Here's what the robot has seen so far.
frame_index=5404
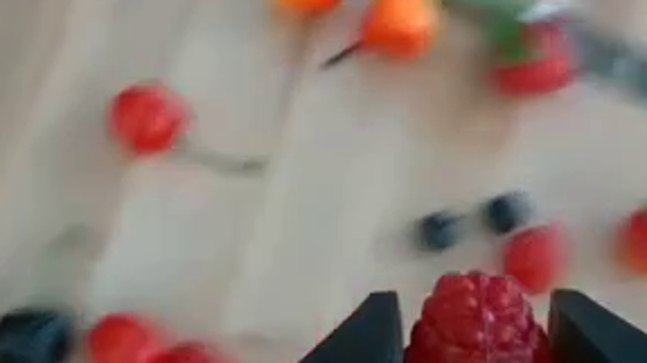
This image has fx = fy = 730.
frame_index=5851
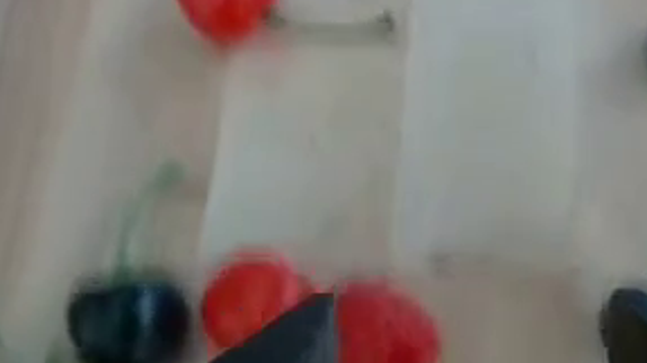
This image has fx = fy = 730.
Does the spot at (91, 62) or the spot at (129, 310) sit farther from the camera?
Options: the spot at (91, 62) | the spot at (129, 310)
the spot at (91, 62)
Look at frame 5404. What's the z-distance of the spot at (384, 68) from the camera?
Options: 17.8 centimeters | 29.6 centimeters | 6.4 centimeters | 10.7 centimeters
29.6 centimeters
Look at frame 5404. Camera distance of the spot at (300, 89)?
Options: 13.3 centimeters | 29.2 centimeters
29.2 centimeters
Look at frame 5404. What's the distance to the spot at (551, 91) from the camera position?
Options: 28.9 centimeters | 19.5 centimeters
28.9 centimeters
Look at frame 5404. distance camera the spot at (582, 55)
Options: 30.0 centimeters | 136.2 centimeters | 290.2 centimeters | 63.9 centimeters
30.0 centimeters
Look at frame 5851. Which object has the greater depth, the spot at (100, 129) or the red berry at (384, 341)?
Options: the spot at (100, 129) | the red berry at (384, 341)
the spot at (100, 129)
